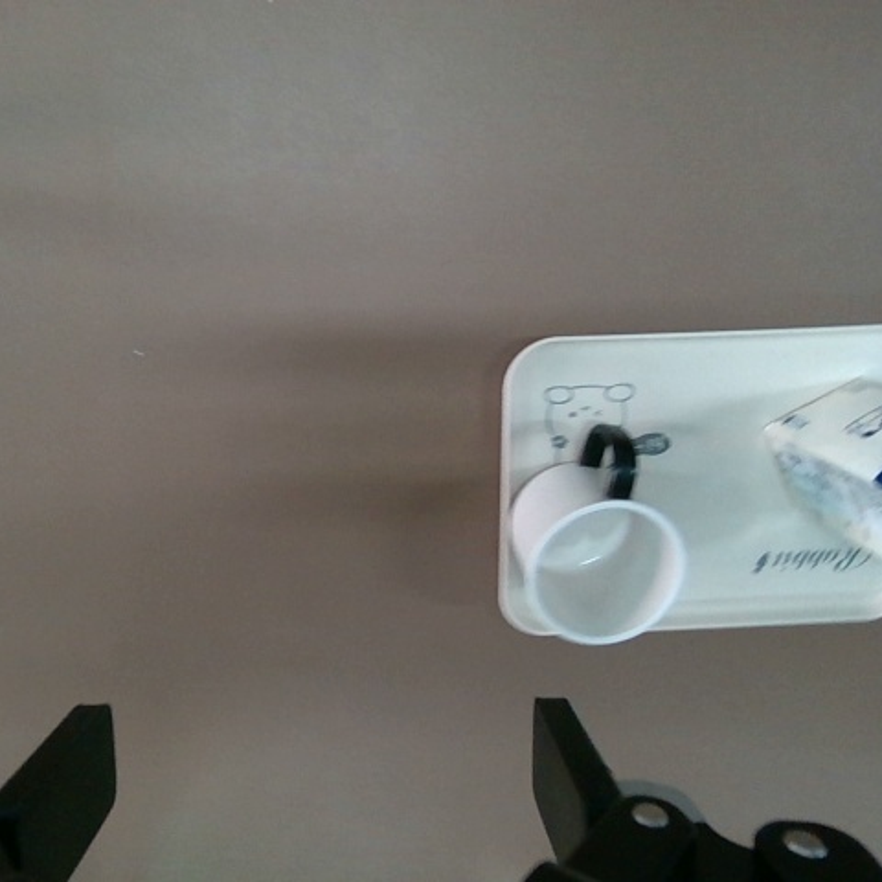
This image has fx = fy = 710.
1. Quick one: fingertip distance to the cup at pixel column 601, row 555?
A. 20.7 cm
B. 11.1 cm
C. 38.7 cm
C
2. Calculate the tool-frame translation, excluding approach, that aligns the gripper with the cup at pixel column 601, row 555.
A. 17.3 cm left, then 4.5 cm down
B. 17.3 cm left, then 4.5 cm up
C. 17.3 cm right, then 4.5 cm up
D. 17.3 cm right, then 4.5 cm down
D
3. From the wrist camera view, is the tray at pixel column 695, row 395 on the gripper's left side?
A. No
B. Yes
A
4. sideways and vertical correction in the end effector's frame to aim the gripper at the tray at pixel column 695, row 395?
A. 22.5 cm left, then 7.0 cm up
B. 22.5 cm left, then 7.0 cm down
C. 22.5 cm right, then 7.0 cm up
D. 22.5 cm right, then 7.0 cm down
C
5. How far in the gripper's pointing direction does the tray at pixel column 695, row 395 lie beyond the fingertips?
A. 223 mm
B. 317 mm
B
